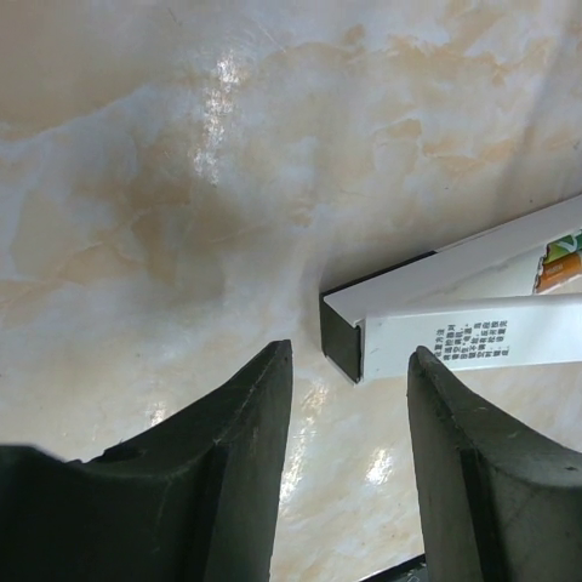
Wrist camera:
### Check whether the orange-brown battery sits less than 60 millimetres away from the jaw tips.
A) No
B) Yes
A) No

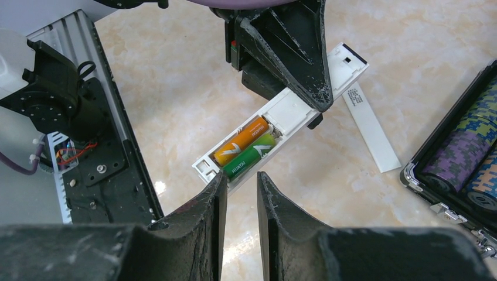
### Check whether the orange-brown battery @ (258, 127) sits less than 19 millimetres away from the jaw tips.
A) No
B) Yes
A) No

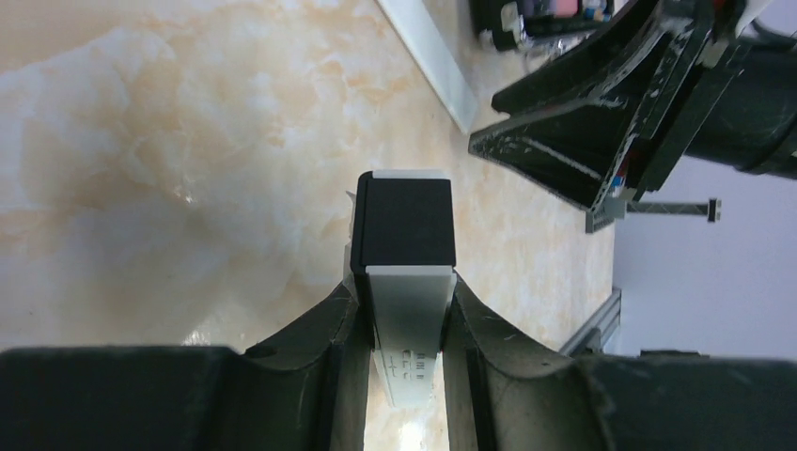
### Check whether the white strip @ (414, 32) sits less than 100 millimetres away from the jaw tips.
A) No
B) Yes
A) No

